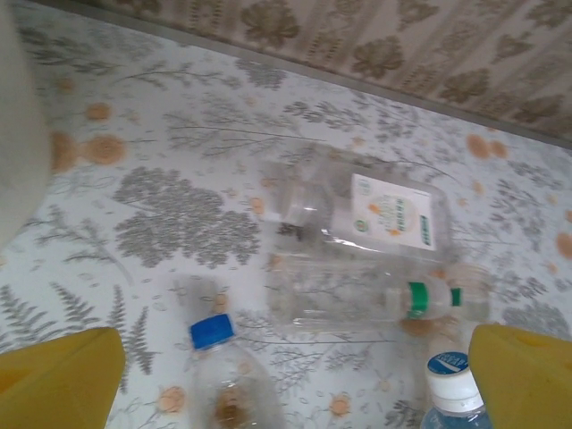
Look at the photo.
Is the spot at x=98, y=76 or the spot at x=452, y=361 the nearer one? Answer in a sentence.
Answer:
Between the spot at x=452, y=361 and the spot at x=98, y=76, the nearer to the camera turns out to be the spot at x=452, y=361.
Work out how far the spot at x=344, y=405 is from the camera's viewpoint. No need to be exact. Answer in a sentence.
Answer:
By my estimate, the spot at x=344, y=405 is 30 cm from the camera.
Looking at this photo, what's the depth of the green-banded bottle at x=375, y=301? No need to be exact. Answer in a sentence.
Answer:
The green-banded bottle at x=375, y=301 has a depth from the camera of 33 cm.
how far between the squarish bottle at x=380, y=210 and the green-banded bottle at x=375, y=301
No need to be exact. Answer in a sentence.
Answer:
The distance separating the squarish bottle at x=380, y=210 and the green-banded bottle at x=375, y=301 is roughly 9 cm.
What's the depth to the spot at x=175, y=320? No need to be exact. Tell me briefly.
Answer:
The depth of the spot at x=175, y=320 is 28 cm.
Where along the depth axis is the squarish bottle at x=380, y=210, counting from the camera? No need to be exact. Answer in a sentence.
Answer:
In this image, the depth of the squarish bottle at x=380, y=210 is roughly 32 cm.
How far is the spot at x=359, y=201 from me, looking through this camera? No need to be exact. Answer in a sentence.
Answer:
The range from the camera to the spot at x=359, y=201 is 31 cm.
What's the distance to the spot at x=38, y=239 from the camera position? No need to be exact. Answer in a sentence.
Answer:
The spot at x=38, y=239 lies at roughly 26 cm from the camera.
